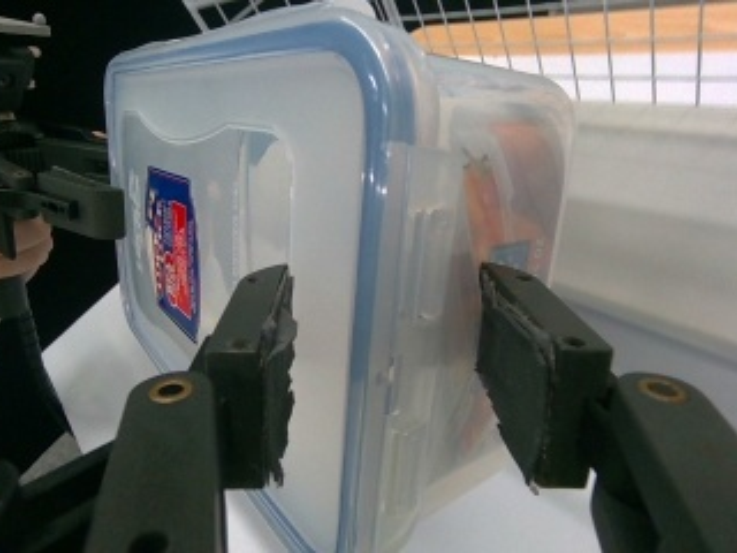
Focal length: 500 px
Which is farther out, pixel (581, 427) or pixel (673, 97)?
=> pixel (673, 97)
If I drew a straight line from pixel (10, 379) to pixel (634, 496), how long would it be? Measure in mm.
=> 1352
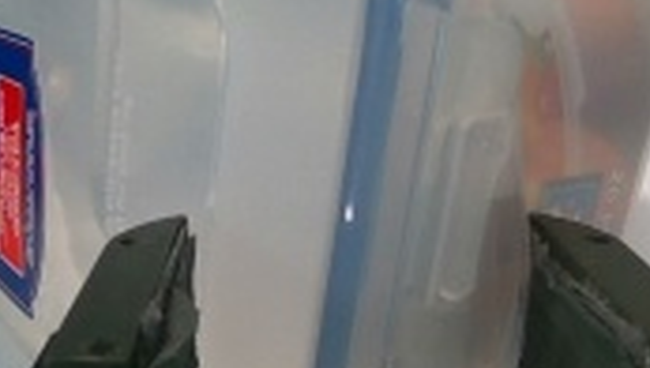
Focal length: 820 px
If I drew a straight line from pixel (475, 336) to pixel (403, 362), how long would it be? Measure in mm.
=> 12
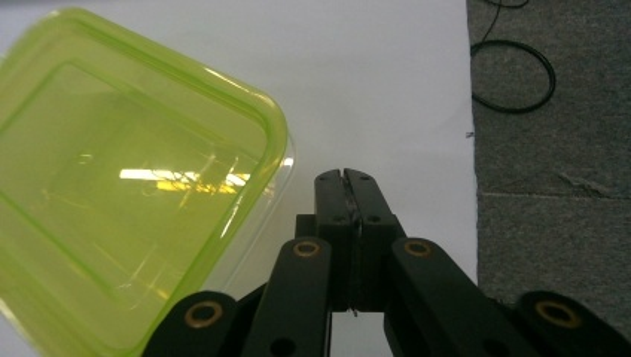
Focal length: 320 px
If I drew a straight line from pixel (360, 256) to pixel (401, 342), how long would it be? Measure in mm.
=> 20
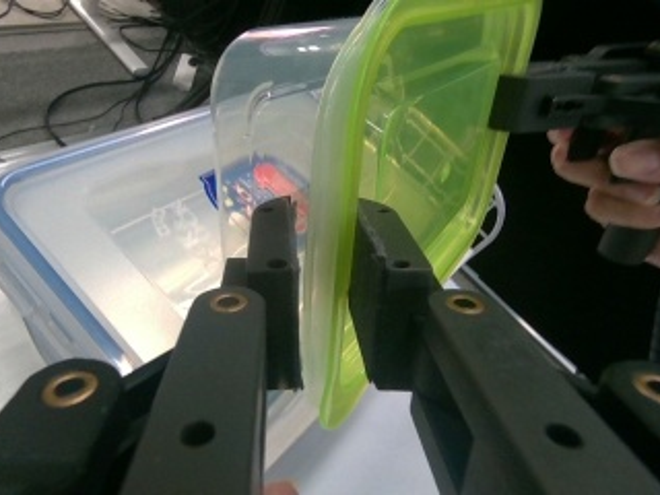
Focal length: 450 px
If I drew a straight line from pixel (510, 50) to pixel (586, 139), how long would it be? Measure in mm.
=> 67
